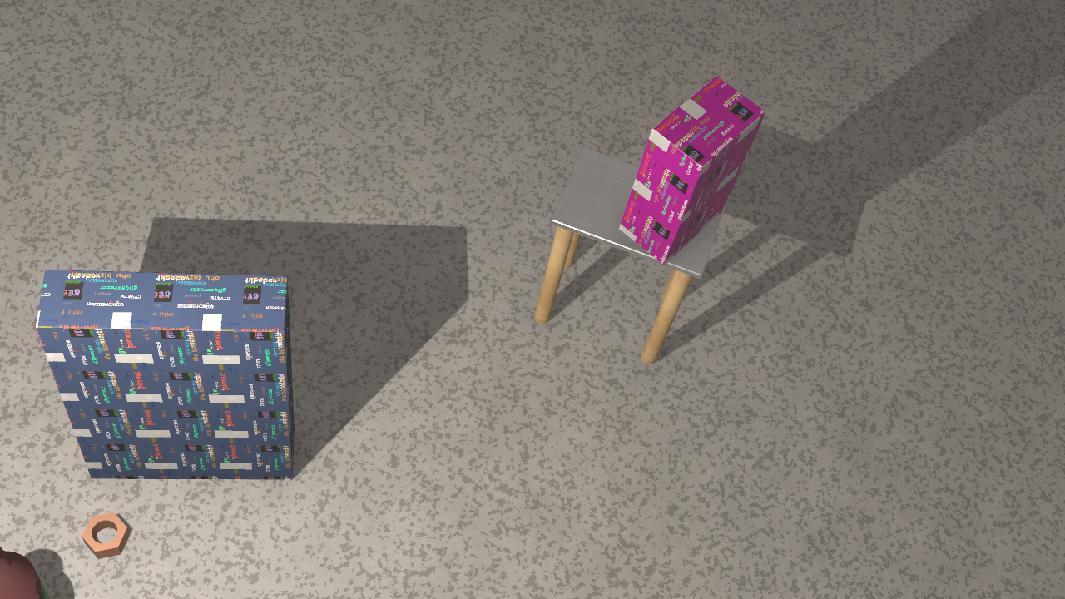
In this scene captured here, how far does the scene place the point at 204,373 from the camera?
1.182 m

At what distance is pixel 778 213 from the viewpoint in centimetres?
167.2

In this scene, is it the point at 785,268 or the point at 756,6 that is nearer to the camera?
the point at 785,268

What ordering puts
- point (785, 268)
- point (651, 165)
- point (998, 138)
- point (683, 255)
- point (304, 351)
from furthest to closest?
point (998, 138) > point (785, 268) > point (304, 351) > point (683, 255) > point (651, 165)

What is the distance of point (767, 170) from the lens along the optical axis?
1.708m

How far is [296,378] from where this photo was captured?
145.3 centimetres

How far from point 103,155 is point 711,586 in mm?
884

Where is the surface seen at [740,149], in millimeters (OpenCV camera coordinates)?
(206, -148, 1281)

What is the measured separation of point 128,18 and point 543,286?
26.99 inches

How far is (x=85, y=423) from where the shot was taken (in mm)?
1250

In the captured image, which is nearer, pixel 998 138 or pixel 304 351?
pixel 304 351

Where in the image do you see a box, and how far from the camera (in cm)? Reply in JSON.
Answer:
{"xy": [173, 372], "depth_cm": 117.6}

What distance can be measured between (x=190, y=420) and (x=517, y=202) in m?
0.539

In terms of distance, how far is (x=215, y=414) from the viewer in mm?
1251

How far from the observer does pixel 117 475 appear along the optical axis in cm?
135.5

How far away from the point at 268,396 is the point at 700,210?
1.532 ft

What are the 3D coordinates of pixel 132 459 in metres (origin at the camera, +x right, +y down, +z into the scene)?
(-0.409, 0.164, 1.325)

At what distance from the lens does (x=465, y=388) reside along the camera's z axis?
1.476 meters
